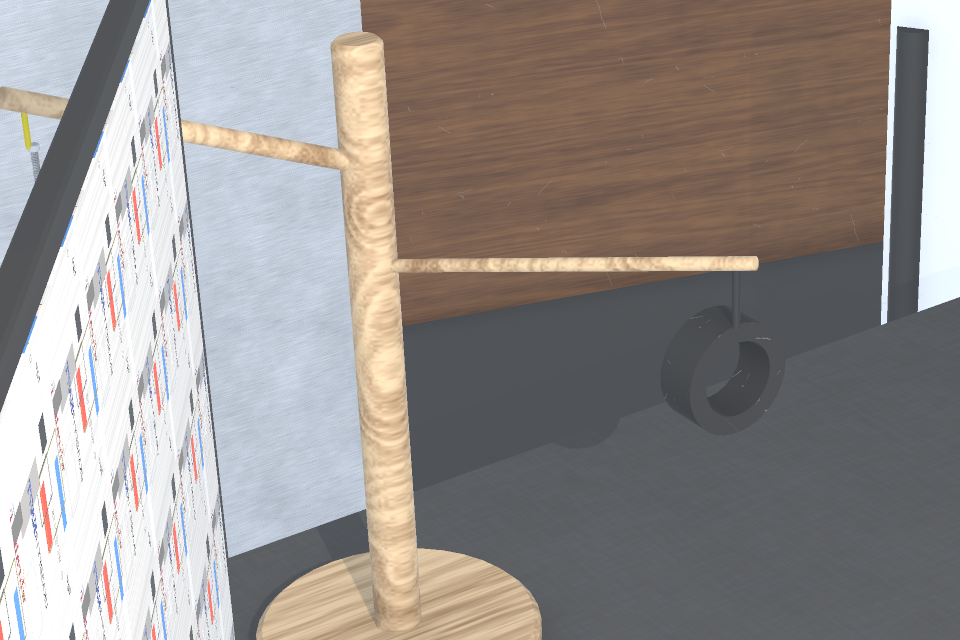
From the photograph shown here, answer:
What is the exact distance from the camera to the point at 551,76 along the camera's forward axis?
328.8 centimetres

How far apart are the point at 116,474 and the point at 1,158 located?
5.427 ft

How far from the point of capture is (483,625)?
3.480 ft

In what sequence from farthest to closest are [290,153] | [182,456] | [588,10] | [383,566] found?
[588,10] → [383,566] → [290,153] → [182,456]

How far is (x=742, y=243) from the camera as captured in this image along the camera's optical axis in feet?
11.463

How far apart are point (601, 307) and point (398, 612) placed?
7.768ft

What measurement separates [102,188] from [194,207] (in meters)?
1.751

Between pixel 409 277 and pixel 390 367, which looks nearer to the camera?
pixel 390 367

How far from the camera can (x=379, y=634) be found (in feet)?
3.471

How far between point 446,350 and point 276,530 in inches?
31.96

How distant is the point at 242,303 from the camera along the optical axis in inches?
94.72

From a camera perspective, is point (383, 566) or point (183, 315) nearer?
point (183, 315)

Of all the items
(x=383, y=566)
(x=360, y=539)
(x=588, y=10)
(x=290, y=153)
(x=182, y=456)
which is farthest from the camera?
(x=588, y=10)

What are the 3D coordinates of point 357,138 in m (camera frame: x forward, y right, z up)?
(0.953, -0.050, 0.074)

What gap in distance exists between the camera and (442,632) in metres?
1.057

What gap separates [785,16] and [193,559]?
2.725 metres

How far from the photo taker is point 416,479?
2984 mm

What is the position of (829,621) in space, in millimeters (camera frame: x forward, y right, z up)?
(1076, 160, -138)

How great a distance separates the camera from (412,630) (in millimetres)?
1060

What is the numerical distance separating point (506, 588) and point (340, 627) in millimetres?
80

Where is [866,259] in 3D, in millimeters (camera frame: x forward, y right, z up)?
(3512, 578, 90)

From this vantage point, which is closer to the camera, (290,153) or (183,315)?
(183,315)

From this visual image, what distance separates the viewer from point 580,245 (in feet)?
11.200
